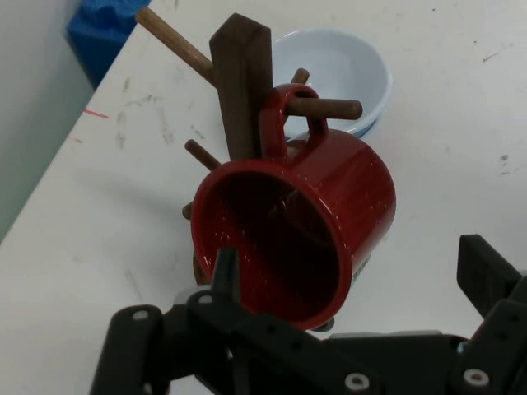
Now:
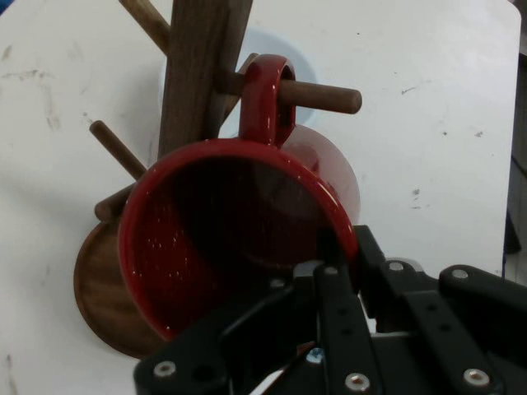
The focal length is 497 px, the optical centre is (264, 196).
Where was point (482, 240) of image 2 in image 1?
out of view
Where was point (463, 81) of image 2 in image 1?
out of view
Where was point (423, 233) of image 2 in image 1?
[513, 197]
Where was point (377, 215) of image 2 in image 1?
[463, 184]
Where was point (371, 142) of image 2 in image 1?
[453, 115]
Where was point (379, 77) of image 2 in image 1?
[457, 49]
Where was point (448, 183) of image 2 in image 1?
out of view
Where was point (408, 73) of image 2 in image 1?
[489, 40]
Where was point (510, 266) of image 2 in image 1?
out of view
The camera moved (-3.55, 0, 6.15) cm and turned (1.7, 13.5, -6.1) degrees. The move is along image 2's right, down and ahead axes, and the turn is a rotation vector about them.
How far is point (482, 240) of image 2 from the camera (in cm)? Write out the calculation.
Same point in image 1: out of view, so can't triangulate
Depth by eye ≈ 54.7 cm
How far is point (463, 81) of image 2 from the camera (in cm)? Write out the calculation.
Same point in image 1: out of view, so can't triangulate
Depth by eye ≈ 65.2 cm
